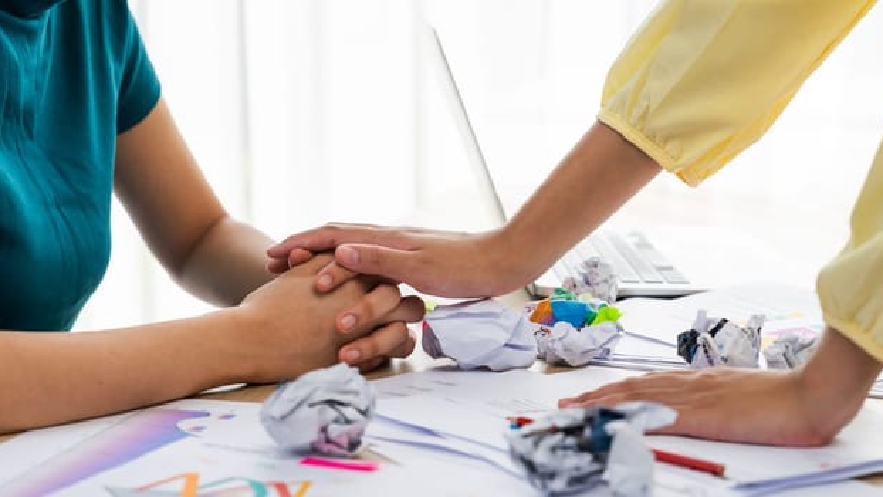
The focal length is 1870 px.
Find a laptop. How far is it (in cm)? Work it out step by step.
Pixel: (602, 242)
Edge pixels: (423, 43), (679, 296)
Span in pixels = √((679 − 423)² + (296 − 43)²) = 360 px
Real span ≈ 28.8 cm
Distance from the camera = focal length × real span / span in pixels = 1870 × 28.8 / 360 = 149.6 cm
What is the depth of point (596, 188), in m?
1.229
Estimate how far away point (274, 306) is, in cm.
116.8
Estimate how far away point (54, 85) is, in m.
1.355
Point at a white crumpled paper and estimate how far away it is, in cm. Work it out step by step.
Pixel: (480, 335)
Edge pixels: (422, 328), (535, 344)
Span in pixels = √((535 − 422)² + (344 − 328)²) = 114 px
Real span ≈ 7.1 cm
Distance from the camera = focal length × real span / span in pixels = 1870 × 7.1 / 114 = 116.5 cm
